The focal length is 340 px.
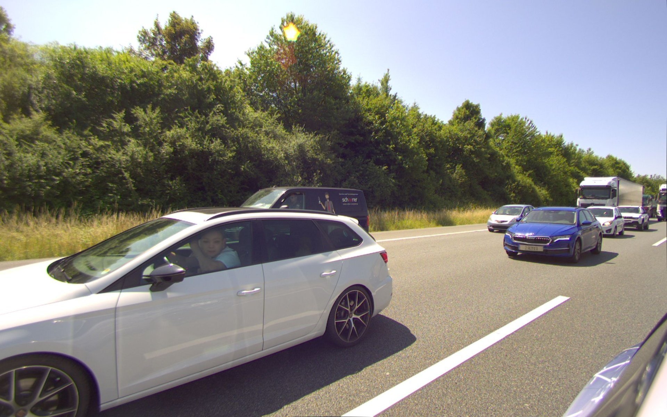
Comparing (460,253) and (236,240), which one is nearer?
(236,240)

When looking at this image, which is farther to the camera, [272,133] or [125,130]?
[272,133]

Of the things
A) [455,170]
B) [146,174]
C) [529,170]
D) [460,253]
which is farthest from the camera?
[529,170]

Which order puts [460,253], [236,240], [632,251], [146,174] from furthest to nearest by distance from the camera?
[146,174] → [632,251] → [460,253] → [236,240]

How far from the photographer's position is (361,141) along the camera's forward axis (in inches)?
1107

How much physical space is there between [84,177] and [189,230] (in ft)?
47.1

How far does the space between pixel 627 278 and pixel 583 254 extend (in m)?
3.79

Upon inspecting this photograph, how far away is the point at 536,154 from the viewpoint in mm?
54875

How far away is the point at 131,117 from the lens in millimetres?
17755

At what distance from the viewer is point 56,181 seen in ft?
41.0

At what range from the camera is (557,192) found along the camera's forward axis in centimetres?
5090

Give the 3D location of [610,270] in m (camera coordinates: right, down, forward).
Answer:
(6.48, 1.45, 7.96)

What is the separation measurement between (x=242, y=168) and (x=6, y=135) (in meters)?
8.64

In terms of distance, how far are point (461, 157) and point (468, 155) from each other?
2.95 feet

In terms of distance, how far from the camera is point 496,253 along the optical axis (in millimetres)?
10521

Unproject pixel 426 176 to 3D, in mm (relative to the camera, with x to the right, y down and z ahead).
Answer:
(8964, -2541, 31824)

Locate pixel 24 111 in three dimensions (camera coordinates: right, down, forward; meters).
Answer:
(-13.22, -3.91, 14.99)

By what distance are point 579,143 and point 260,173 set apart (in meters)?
84.7

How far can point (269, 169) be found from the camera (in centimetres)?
1954

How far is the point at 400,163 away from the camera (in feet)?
97.3

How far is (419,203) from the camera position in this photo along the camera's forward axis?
29.6 m

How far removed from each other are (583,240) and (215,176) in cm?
1444

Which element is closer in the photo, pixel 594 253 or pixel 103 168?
pixel 594 253
